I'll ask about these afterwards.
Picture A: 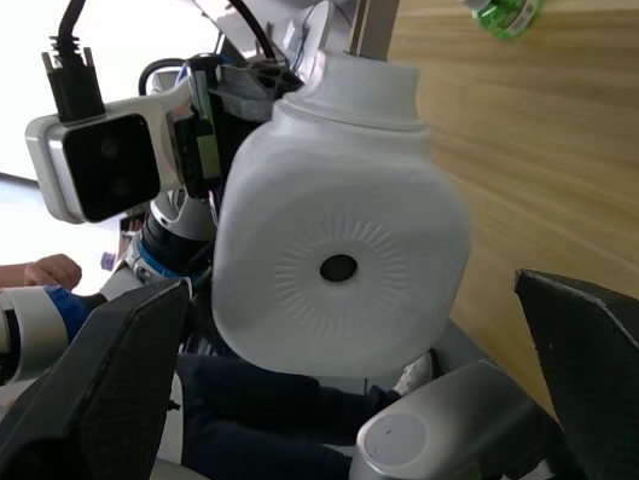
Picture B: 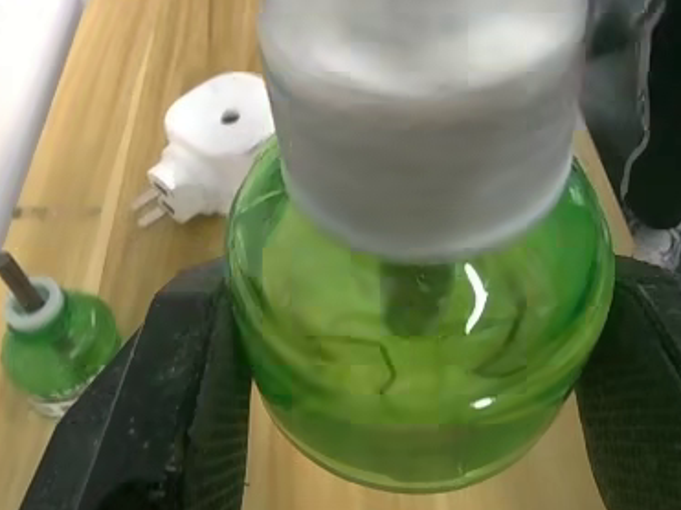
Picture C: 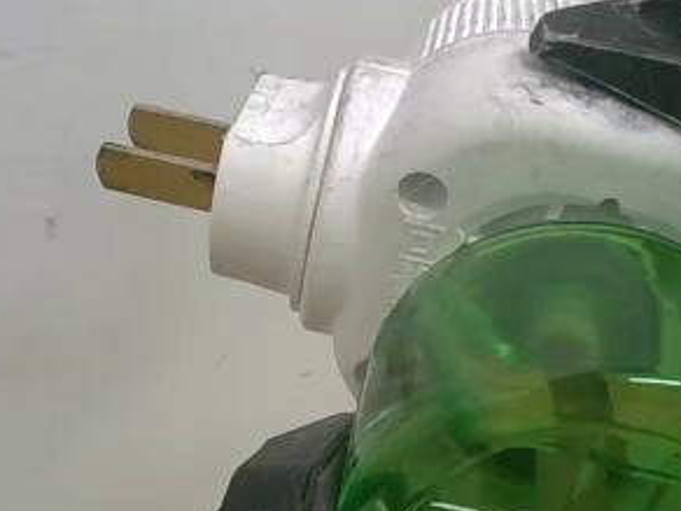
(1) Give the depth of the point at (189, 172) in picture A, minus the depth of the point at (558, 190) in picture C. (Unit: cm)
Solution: 11.2 cm
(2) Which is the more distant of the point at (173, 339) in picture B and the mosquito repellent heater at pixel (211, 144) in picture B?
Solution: the mosquito repellent heater at pixel (211, 144) in picture B
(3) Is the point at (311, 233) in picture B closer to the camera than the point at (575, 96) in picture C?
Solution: yes
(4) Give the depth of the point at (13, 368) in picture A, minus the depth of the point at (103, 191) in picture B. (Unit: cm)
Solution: -6.0 cm
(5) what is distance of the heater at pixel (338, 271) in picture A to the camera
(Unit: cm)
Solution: 10.7 cm
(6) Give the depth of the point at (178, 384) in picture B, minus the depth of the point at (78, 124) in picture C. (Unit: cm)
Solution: -17.4 cm
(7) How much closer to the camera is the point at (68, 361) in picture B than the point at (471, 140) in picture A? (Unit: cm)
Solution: 12.9 cm
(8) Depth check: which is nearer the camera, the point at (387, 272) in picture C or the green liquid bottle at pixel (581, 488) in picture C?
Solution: the green liquid bottle at pixel (581, 488) in picture C
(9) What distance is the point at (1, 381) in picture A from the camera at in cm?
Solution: 28.9 cm
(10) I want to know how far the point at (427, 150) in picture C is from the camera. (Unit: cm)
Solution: 9.5 cm
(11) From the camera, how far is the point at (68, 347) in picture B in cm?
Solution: 26.4 cm
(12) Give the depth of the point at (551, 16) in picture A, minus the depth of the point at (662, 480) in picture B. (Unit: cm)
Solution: 27.5 cm
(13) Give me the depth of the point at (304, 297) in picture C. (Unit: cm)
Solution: 10.6 cm
